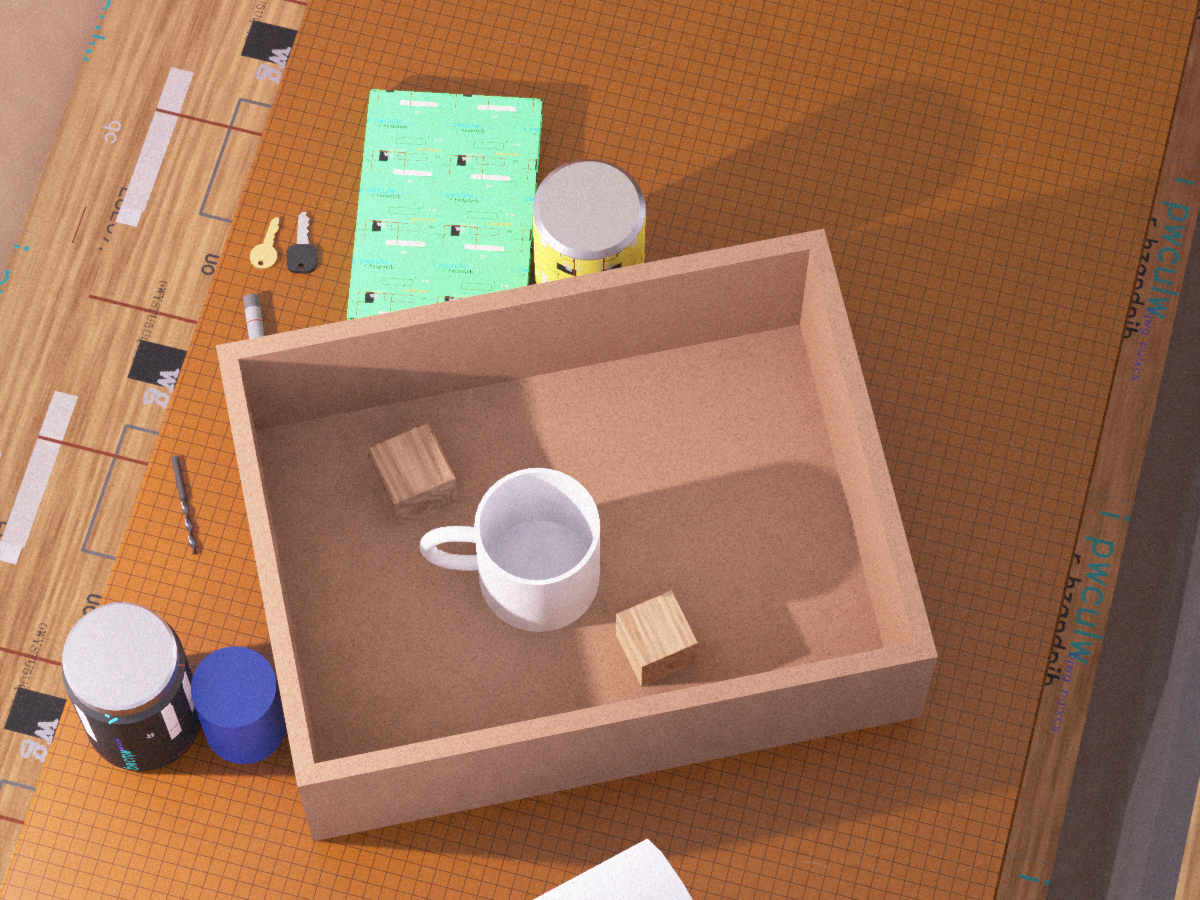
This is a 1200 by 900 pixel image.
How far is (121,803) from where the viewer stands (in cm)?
214.4

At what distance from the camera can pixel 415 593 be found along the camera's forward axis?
219.6cm

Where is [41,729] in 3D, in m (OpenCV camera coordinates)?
(-0.472, 0.236, 2.823)

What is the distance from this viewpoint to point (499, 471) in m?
2.229

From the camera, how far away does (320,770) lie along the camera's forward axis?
2.028 meters

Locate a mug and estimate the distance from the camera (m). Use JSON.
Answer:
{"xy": [530, 549], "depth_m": 2.204}

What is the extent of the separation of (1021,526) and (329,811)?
500 millimetres

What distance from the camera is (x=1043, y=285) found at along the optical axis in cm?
228.5

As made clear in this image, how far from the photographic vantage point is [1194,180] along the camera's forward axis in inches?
119.01

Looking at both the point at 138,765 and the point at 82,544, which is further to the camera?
the point at 82,544

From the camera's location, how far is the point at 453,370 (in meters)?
2.220

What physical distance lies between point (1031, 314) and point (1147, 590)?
0.300 metres

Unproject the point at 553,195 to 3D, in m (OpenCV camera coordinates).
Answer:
(-0.030, -0.167, 2.189)

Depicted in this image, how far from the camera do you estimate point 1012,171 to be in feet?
7.608

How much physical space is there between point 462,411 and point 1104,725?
631mm

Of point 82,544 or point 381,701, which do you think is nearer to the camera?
point 381,701

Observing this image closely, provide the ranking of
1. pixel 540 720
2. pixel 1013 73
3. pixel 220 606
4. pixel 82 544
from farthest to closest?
pixel 82 544
pixel 1013 73
pixel 220 606
pixel 540 720

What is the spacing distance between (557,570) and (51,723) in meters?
0.779

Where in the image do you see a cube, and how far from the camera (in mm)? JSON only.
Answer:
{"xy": [656, 638], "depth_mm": 2142}
